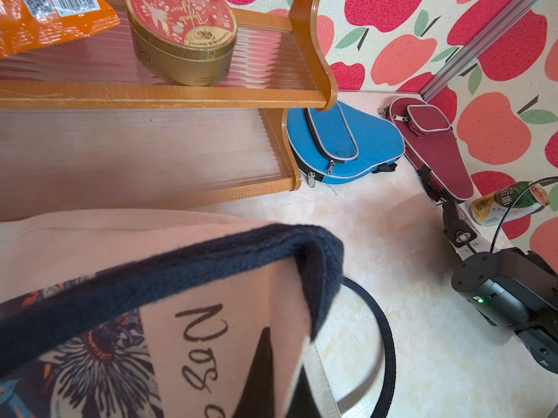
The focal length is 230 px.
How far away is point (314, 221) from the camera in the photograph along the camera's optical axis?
1.328ft

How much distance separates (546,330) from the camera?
0.753ft

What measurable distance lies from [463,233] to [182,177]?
0.41m

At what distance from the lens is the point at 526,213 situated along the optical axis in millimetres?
490

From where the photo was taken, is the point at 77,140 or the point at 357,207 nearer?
the point at 77,140

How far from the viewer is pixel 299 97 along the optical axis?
0.899 feet

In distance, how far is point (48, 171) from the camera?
0.29 m

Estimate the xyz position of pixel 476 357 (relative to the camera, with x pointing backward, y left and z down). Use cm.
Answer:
(-42.0, -34.1, 24.0)

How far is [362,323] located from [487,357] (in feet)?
0.85

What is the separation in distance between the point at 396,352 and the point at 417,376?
1.78 inches

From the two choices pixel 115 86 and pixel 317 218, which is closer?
pixel 115 86

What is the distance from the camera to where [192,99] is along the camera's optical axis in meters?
0.22

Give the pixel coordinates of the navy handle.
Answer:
[158, 275]

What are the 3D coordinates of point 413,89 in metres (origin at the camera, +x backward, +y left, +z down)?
(-0.729, -0.413, -0.345)

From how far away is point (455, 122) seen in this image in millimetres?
709

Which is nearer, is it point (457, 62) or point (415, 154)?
point (415, 154)

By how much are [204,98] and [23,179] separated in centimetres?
25.4

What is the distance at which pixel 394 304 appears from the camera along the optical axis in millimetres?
399
